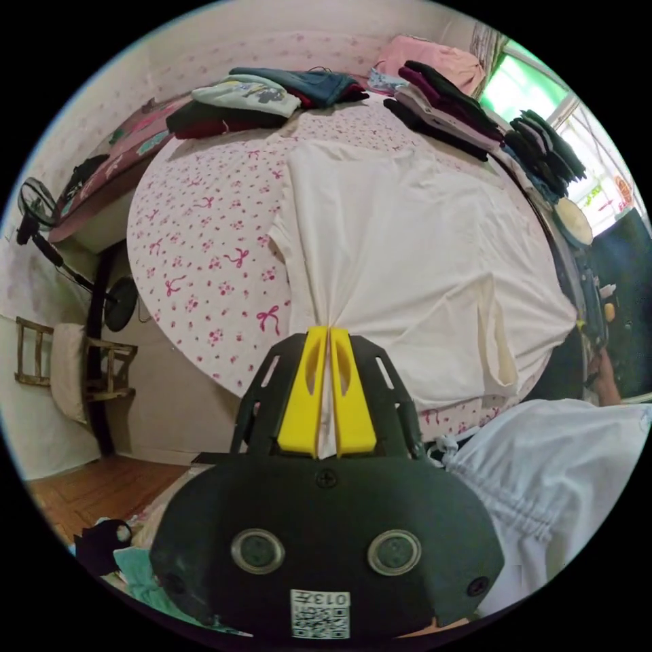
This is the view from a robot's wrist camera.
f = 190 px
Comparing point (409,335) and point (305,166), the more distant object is point (305,166).
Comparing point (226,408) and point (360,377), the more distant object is point (226,408).
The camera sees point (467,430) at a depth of 17.4cm.
